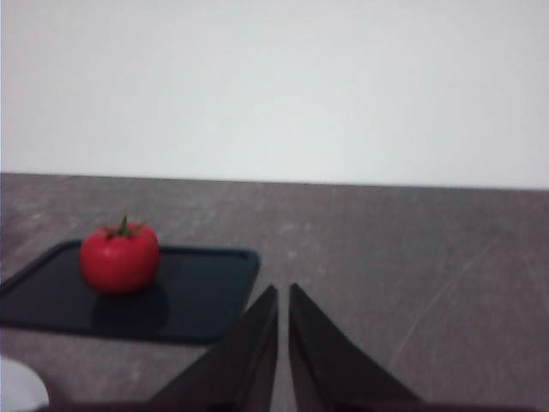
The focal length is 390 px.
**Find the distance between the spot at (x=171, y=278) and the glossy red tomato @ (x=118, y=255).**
approximately 7.7 centimetres

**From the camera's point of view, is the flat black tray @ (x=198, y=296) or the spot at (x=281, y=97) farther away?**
the spot at (x=281, y=97)

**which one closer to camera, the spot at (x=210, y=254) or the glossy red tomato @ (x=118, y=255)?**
the glossy red tomato @ (x=118, y=255)

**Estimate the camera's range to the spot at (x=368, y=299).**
approximately 40.3 centimetres

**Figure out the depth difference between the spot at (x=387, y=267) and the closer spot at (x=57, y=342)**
approximately 10.9 centimetres

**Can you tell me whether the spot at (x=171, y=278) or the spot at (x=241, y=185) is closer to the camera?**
the spot at (x=171, y=278)

